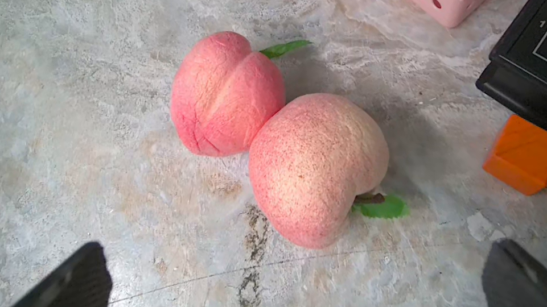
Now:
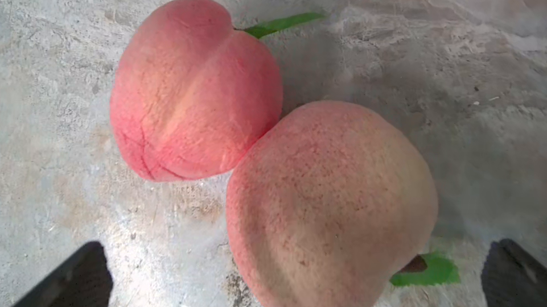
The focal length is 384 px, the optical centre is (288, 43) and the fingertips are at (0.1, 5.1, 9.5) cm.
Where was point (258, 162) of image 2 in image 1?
[271, 126]
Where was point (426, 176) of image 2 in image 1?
[379, 135]
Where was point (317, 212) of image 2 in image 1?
[309, 146]
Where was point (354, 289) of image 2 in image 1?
[332, 191]
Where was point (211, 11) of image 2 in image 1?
[238, 38]
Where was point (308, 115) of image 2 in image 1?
[302, 99]
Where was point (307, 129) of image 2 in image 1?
[301, 104]
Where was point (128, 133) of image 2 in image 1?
[185, 114]
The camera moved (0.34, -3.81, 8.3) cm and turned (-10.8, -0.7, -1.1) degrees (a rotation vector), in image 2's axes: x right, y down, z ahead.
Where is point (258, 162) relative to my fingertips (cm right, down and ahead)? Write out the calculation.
Match in image 1: (271, 126)
Lens distortion: small
Without the rotation = (271, 126) rotated by (10.8, 0.7, 1.1) degrees = (275, 52)
Disparity in y = 52 - 162 = -110 px
Pixels from centre = 52 - 43 = 9 px
Depth = (focal length · move down - pixels from centre · move ahead) / disparity = (384 · (-3.81) - 9 · 8.3) / (-110) = (-1463.04 - 74.7) / (-110) = -1537.74 / (-110) = 14.0 cm
Right of the camera ≈ -1.1 cm
Down from the camera ≈ 4.0 cm
Offset = (right, down, depth) - fingertips = (-1.1, 4.0, 14.0) - (0.1, 5.1, 9.5) = (-1.2, -1.1, 4.5) cm
Would the fingertips close on that exact spot? no
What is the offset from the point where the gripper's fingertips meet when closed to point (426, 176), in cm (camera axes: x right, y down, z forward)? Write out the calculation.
Match in image 1: (379, 135)
Lens distortion: small
Without the rotation = (379, 135) rotated by (10.8, 0.7, 1.1) degrees = (380, 63)
Disparity in y = 63 - 176 = -113 px
Pixels from centre = 63 - 43 = 20 px
Depth = (focal length · move down - pixels from centre · move ahead) / disparity = (384 · (-3.81) - 20 · 8.3) / (-113) = (-1463.04 - 166) / (-113) = -1629.04 / (-113) = 14.4 cm
Right of the camera ≈ 5.1 cm
Down from the camera ≈ 4.6 cm
Offset = (right, down, depth) - fingertips = (5.1, 4.6, 14.4) - (0.1, 5.1, 9.5) = (5.0, -0.5, 4.9) cm
Would the fingertips close on that exact spot? no
